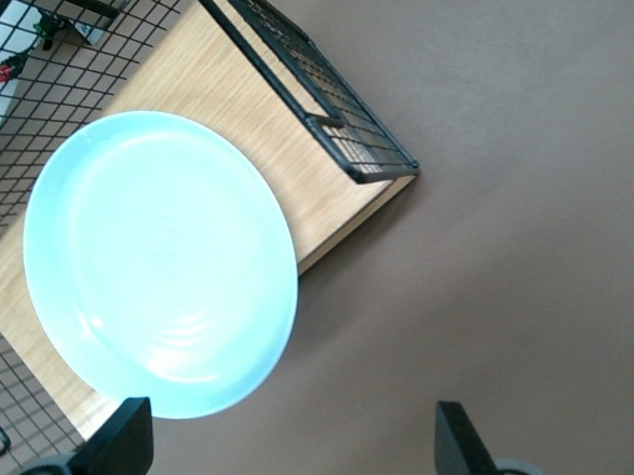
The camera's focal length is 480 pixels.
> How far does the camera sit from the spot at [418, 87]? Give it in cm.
39.9
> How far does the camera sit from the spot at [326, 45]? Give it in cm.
41.6
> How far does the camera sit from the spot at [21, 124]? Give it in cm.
51.3
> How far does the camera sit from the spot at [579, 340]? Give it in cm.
39.3
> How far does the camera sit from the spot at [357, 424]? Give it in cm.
46.5
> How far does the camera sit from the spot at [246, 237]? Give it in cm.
28.6
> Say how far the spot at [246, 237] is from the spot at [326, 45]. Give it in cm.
21.6
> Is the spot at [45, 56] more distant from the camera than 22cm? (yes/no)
Yes.
